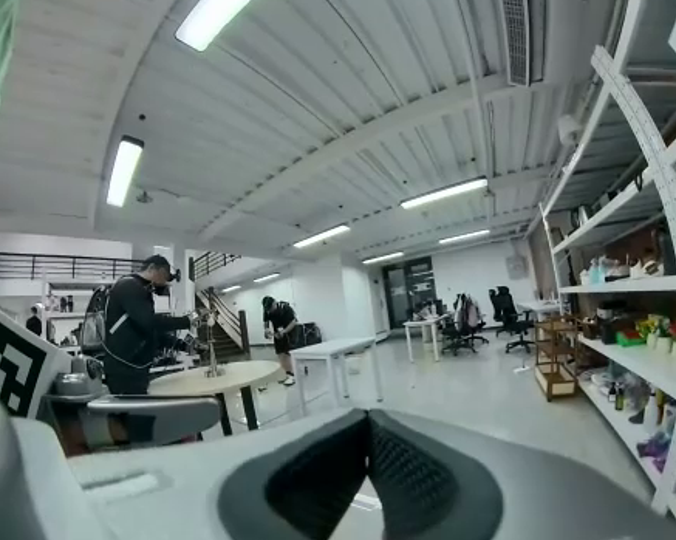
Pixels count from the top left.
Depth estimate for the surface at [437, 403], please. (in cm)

roughly 202.3 cm

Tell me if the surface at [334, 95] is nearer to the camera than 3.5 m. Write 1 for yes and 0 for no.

1

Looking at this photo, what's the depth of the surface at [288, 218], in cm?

roughly 415.9 cm

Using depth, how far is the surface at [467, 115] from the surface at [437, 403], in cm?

roughly 300.8 cm

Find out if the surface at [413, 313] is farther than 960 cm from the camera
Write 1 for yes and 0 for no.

0

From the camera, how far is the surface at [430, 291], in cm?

roughly 509.2 cm

